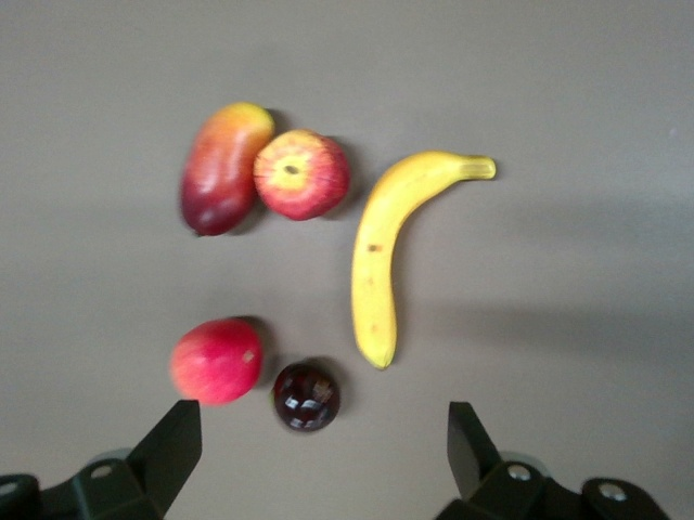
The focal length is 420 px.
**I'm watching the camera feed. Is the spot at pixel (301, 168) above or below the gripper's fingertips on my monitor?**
above

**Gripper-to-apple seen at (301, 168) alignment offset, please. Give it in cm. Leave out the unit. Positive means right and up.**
[-2.6, 12.0]

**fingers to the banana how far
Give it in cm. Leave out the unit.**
20.7

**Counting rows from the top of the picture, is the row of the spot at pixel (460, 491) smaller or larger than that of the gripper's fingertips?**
larger

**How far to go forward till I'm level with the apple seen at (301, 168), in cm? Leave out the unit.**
15.6

